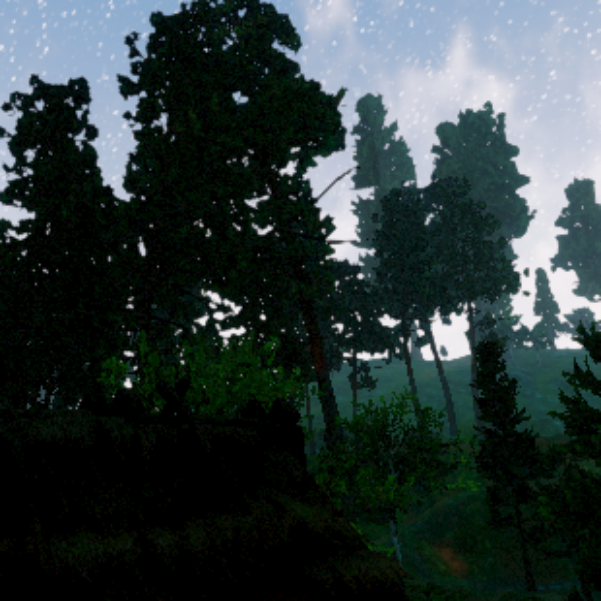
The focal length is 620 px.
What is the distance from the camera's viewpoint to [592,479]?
25461mm

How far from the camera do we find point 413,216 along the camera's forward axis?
259 ft

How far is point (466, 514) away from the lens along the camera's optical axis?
4909 centimetres

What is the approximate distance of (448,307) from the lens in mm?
74946

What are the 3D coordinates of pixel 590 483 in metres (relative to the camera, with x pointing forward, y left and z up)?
(24.57, -10.56, -6.78)

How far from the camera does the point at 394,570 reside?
5.63 m

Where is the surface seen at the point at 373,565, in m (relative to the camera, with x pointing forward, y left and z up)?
(5.54, -0.59, -2.29)

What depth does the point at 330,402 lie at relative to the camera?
49442 mm

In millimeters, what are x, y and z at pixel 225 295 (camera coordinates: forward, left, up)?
(42514, 5376, 355)

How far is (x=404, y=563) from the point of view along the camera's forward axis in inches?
1737

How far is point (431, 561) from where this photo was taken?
149 ft

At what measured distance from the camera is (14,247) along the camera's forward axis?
4422 cm
